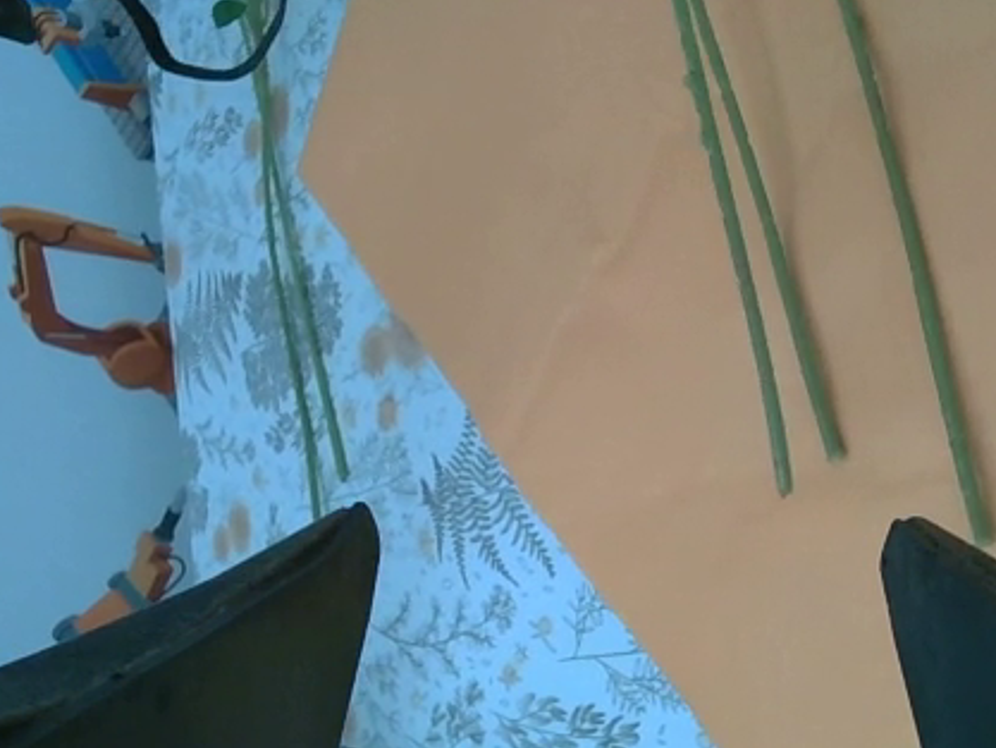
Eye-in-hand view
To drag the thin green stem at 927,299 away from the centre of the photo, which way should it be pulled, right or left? right
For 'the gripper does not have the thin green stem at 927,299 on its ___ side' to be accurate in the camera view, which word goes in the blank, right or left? left
